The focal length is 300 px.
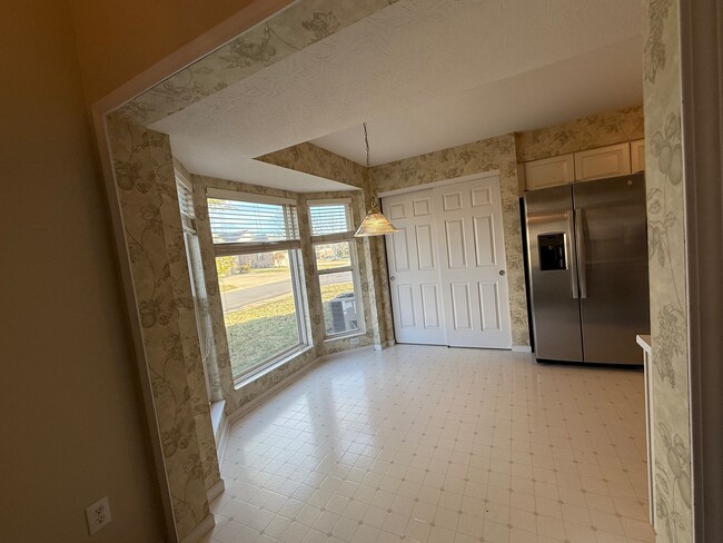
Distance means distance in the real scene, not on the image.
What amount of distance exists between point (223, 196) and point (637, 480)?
11.8ft

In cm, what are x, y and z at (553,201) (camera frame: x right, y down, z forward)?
(191, -69, 300)

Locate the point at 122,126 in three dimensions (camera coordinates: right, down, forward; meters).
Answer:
(-1.09, -0.66, 1.37)

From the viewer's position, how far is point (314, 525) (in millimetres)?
1580

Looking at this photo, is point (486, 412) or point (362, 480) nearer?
point (362, 480)

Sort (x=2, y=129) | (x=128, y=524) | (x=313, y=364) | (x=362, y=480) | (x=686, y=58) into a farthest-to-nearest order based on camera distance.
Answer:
(x=313, y=364)
(x=362, y=480)
(x=128, y=524)
(x=2, y=129)
(x=686, y=58)

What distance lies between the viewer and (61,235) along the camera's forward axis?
1233 millimetres

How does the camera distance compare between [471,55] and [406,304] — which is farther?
[406,304]

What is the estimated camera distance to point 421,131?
118 inches

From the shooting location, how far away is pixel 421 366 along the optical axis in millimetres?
3531

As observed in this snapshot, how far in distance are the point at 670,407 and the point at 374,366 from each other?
10.3ft

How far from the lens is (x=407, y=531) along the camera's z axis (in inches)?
59.0

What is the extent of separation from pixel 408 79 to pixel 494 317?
3056 millimetres

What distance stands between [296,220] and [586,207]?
3107 mm

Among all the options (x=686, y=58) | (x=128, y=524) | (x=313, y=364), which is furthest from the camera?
(x=313, y=364)

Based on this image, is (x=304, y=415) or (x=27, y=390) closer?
(x=27, y=390)

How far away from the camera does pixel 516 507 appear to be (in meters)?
1.56

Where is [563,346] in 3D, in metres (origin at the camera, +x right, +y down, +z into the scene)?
(2.08, 0.77, 3.11)

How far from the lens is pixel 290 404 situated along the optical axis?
2.97m

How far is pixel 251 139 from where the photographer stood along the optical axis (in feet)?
6.55

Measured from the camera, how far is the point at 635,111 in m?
2.97

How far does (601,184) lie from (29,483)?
415 cm

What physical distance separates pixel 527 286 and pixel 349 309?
228cm
